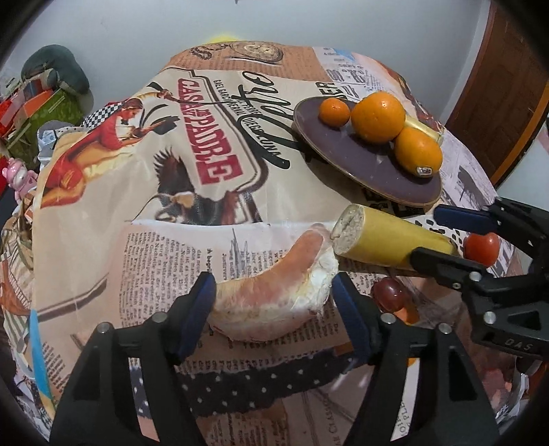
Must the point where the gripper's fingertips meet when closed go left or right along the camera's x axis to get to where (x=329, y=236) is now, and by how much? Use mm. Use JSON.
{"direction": "right", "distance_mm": 39}

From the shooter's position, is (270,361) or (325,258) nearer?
(270,361)

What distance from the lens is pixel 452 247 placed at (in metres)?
0.12

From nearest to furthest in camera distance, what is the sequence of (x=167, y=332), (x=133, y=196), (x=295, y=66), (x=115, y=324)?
(x=167, y=332) < (x=115, y=324) < (x=133, y=196) < (x=295, y=66)

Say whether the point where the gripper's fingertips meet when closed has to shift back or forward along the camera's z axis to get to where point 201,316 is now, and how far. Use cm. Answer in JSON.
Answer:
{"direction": "back", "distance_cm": 4.4}

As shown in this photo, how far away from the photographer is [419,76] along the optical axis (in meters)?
1.10

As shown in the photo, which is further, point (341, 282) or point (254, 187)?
point (254, 187)

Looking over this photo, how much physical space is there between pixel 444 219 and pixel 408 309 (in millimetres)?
77

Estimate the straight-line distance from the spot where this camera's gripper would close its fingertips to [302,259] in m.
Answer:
0.02

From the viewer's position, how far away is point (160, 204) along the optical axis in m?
0.15

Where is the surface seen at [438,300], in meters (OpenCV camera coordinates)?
(0.139, 0.068, 0.130)

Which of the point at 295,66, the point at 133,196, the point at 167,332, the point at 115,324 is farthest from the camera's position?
the point at 295,66

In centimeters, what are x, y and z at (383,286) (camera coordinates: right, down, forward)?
(7.4, 4.5, 12.5)

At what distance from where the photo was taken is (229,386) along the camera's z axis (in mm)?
91

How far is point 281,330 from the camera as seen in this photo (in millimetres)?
105

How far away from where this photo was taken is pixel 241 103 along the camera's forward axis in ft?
0.84

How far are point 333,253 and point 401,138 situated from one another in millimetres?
158

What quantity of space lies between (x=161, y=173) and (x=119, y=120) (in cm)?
11.1

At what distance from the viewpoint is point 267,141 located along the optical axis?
7.61 inches

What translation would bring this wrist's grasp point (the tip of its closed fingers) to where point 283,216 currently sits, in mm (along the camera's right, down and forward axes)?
(7, -38, 27)

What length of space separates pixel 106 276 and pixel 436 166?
0.33 metres

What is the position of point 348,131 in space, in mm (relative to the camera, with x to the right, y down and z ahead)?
(88, -107, 225)

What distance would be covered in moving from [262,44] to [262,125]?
389 mm

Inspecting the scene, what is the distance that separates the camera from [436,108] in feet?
4.60

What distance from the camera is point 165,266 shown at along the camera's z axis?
0.13 meters

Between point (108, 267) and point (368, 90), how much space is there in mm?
493

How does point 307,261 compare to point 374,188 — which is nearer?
point 307,261
